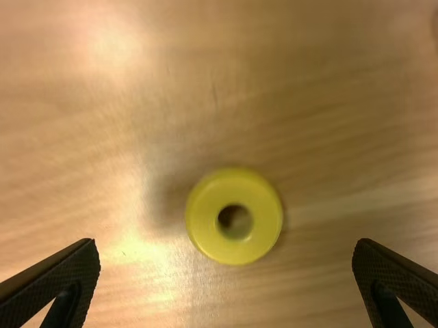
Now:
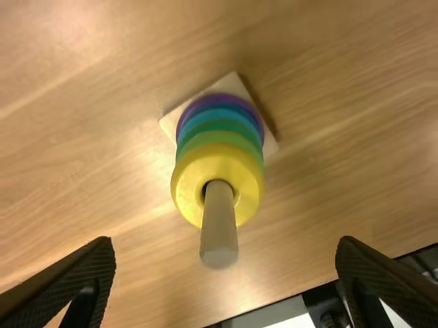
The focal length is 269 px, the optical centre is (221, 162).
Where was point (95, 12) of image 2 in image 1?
out of view
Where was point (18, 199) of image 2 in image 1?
[83, 110]
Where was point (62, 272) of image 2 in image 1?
on the gripper
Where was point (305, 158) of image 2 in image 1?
out of view
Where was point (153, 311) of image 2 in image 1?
out of view
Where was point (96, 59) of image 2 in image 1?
out of view
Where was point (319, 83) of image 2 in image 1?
out of view
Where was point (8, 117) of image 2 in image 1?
out of view
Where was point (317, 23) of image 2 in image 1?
out of view
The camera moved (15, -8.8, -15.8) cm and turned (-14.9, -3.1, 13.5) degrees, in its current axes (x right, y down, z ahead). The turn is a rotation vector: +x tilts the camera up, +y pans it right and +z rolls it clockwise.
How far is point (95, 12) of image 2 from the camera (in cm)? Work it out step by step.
Same point in image 1: out of view, so can't triangulate
Estimated depth ~ 23.3 cm
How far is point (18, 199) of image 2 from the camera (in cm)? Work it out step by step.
Same point in image 1: (83, 110)
Lens distortion: small
Without the rotation = (83, 110) rotated by (14.9, 3.1, -13.5) degrees = (75, 70)
Parallax in y = 70 - 199 = -129 px
Pixels from centre = 70 - 162 = -92 px
Depth = (focal length * move down - pixels from centre * move ahead) / parallax = (269 * (-8.8) - (-92) * (-15.8)) / (-129) = (-2367.2 - 1453.6) / (-129) = -3820.8 / (-129) = 29.6 cm
